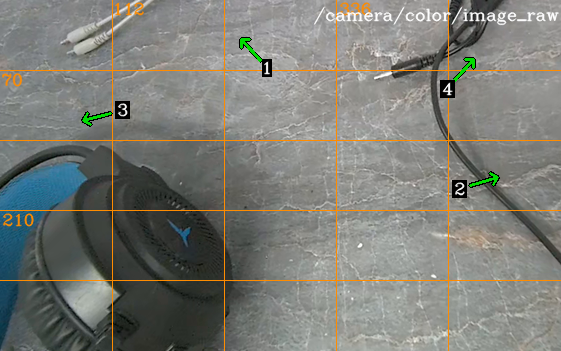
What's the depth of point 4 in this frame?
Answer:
10.2 inches.
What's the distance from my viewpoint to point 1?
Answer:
13.8 inches.
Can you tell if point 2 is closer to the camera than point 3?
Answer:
Yes.
